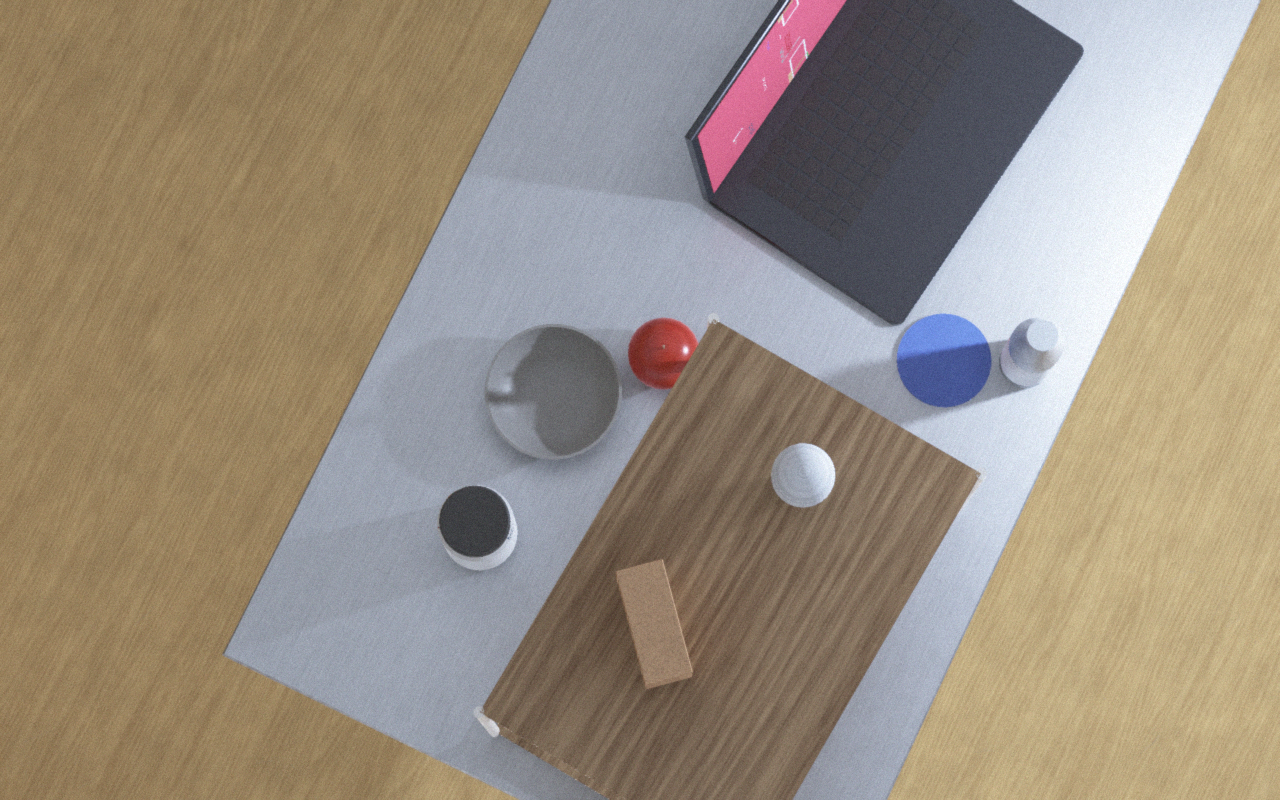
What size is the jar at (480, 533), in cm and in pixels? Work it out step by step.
Physical size ≈ 8.5 cm
Opposite edges: (458, 489), (496, 565)
Size in pixels = √((496 − 458)² + (565 − 489)²) = 85 px
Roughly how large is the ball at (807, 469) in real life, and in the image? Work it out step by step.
Physical size ≈ 5.6 cm
Opposite edges: (780, 497), (825, 453)
Size in pixels = √((825 − 780)² + (497 − 453)²) = 63 px
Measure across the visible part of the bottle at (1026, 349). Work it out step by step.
Physical size ≈ 5.0 cm
Opposite edges: (1009, 338), (1052, 367)
Size in pixels = √((1052 − 1009)² + (367 − 338)²) = 52 px
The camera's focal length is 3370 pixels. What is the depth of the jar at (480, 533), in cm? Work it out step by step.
Distance from the camera = focal length × physical size ÷ size in pixels = 3370 × 8.5 ÷ 85 = 337.0 cm
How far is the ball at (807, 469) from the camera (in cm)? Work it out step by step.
Distance from the camera = focal length × physical size ÷ size in pixels = 3370 × 5.6 ÷ 63 = 299.6 cm
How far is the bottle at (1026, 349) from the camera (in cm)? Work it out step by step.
Distance from the camera = focal length × physical size ÷ size in pixels = 3370 × 5.0 ÷ 52 = 324.0 cm
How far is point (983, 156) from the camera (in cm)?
336.3
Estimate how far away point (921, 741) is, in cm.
410.3
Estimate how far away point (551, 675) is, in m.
3.000
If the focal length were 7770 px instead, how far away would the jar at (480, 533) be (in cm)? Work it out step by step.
Distance from the camera = focal length × physical size ÷ size in pixels = 7770 × 8.5 ÷ 85 = 777.0 cm
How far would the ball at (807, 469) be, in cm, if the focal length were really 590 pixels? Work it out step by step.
Distance from the camera = focal length × physical size ÷ size in pixels = 590 × 5.6 ÷ 63 = 52.4 cm
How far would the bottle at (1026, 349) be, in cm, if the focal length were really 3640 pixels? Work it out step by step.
Distance from the camera = focal length × physical size ÷ size in pixels = 3640 × 5.0 ÷ 52 = 350.0 cm
